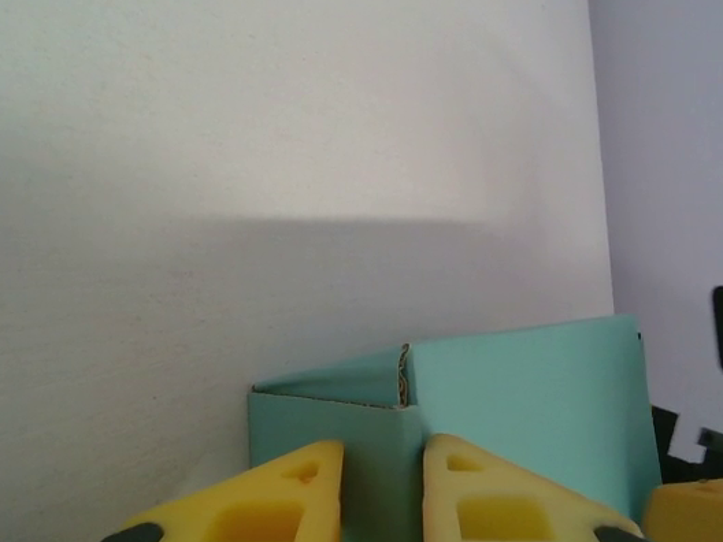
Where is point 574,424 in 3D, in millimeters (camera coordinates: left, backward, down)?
(-61, -151, 44)

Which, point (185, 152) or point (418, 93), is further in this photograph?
point (418, 93)

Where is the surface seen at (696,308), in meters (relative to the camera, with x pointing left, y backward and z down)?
(-0.393, -0.617, 0.044)

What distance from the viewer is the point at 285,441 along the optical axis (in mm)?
104

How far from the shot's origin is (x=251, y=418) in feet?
0.368

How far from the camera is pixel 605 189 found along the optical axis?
665 mm

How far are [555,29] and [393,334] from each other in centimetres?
37.3

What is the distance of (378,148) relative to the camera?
0.168m

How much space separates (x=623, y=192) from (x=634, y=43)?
181mm

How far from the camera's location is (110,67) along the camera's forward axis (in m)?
0.091

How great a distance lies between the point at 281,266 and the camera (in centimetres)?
12.5

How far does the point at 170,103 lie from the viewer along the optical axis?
10.1 centimetres

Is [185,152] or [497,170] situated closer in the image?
[185,152]

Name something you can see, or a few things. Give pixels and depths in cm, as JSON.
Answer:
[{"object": "box", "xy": [529, 393], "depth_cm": 13.1}]

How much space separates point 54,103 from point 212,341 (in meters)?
0.049

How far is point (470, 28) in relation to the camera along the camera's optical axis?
252 mm

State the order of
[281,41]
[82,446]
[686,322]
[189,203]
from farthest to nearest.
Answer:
1. [686,322]
2. [281,41]
3. [189,203]
4. [82,446]

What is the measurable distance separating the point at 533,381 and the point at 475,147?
0.141 meters
